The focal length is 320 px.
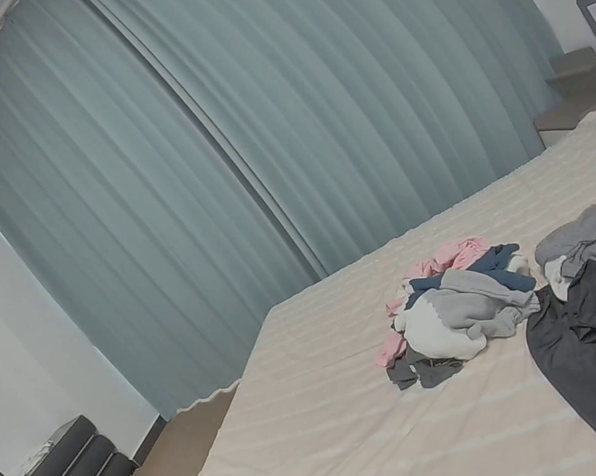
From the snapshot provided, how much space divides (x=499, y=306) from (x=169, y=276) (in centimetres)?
168.0

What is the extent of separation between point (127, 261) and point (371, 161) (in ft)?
4.805

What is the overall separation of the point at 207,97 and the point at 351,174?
78.2cm

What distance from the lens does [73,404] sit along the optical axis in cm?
151.9

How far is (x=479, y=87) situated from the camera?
1.485 meters

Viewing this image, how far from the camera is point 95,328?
1.892 m

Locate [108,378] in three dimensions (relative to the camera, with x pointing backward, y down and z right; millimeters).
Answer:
(-1867, 957, -1333)

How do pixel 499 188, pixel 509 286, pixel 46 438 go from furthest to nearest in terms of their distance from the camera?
pixel 46 438, pixel 499 188, pixel 509 286

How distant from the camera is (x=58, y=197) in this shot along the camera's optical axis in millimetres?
1702

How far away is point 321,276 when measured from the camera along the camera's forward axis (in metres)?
1.714

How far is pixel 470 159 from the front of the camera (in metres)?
1.562

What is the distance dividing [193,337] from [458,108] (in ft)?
6.321

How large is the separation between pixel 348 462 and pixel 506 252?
20.78 inches

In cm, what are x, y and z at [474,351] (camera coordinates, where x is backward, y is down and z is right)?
(-55.3, 18.7, 33.5)

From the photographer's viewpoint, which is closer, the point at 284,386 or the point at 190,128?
the point at 284,386

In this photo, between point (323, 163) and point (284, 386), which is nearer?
point (284, 386)

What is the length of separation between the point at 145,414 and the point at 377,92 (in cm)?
249.8

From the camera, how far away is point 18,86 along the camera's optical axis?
153.1 cm

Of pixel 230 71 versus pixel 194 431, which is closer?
pixel 230 71

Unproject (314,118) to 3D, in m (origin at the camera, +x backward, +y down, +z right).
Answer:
(-1.565, -0.564, 0.089)

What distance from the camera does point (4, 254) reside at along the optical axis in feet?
5.517

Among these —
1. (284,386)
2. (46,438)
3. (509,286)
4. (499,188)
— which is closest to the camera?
(509,286)

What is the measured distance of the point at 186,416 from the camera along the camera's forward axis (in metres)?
1.998
